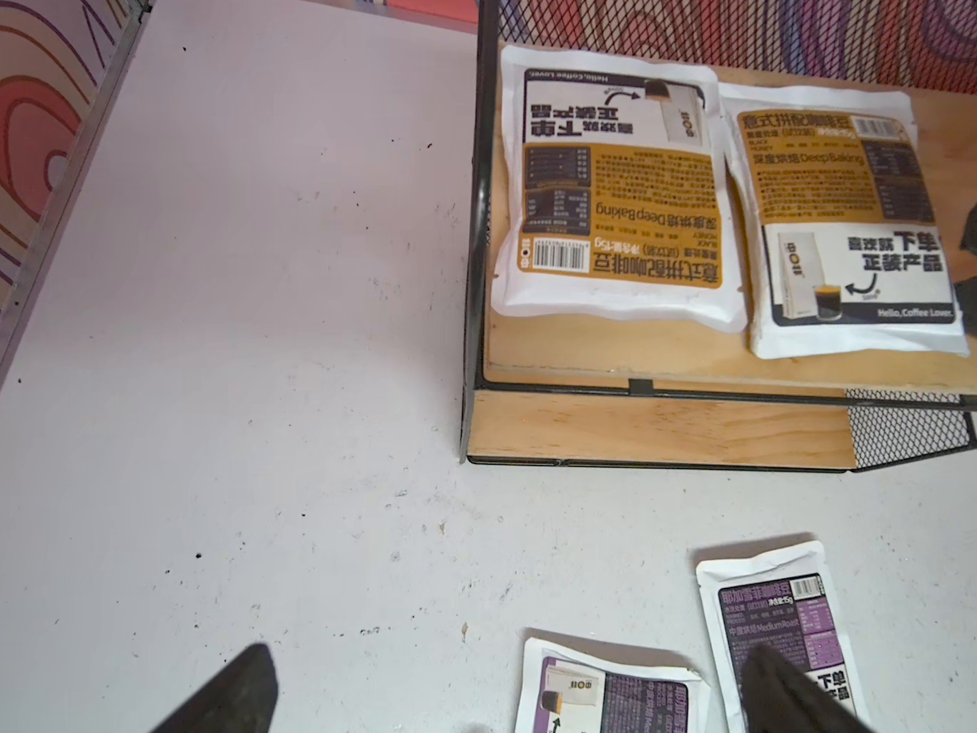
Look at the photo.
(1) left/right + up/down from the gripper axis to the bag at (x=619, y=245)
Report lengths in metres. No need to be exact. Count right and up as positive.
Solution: +0.04, +0.06
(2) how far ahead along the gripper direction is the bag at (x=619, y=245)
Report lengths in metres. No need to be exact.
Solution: 0.13
